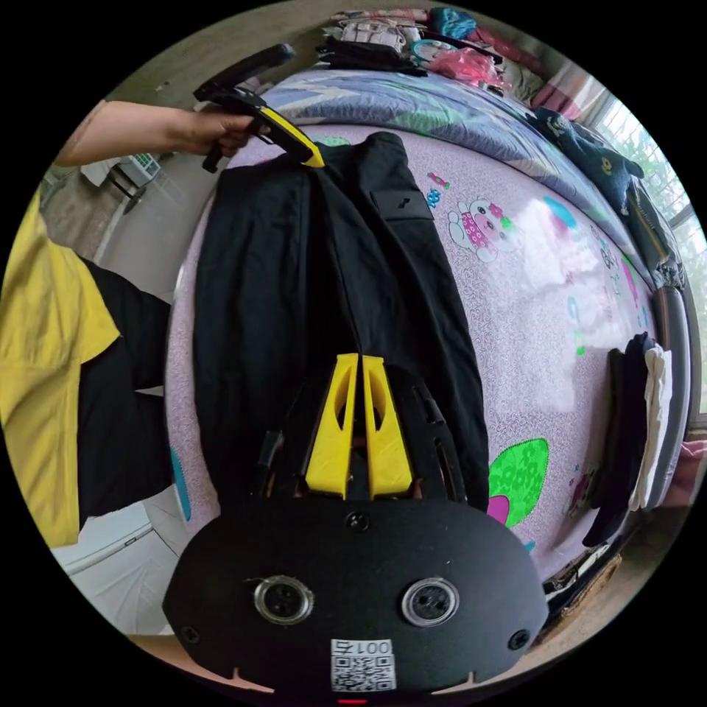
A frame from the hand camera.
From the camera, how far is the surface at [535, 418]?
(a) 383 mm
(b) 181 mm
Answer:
b
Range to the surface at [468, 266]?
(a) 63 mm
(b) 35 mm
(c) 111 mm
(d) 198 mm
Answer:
d
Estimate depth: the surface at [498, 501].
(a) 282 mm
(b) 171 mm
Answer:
b
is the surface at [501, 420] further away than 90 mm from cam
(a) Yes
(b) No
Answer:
a
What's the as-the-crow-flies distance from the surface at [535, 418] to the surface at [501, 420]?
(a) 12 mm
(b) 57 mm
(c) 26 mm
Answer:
b
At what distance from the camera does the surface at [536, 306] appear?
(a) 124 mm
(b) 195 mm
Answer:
b
